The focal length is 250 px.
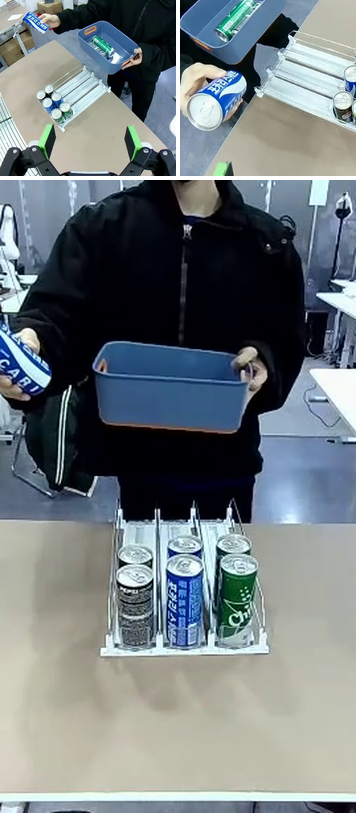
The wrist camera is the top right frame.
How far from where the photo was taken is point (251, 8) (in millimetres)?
678

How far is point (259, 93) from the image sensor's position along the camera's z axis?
0.836 meters

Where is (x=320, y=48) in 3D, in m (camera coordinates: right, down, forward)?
(0.180, -0.139, 0.848)

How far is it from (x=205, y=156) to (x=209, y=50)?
4.565 feet

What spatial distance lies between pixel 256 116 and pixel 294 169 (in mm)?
218

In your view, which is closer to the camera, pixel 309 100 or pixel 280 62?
pixel 309 100

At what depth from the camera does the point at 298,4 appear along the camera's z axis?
2.226m

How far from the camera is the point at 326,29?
876 mm

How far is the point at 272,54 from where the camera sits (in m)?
2.059

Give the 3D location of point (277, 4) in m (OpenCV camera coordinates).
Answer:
(0.021, -0.229, 0.666)

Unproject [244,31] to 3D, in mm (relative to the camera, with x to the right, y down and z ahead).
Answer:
(-60, -138, 606)

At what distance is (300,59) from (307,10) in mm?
1460

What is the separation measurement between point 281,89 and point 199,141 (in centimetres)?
129.9

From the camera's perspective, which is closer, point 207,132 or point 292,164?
point 292,164

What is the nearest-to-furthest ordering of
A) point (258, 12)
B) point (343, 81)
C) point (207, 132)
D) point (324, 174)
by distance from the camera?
point (258, 12) → point (324, 174) → point (343, 81) → point (207, 132)

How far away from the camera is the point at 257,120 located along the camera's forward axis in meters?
0.808

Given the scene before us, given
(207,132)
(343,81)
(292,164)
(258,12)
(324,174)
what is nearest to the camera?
(258,12)

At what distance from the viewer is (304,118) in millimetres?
758

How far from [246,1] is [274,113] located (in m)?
0.354

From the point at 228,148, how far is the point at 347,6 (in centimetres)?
67.7

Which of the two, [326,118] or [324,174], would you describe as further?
[326,118]

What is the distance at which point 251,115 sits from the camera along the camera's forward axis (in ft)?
2.701

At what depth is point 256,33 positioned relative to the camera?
2.120 ft
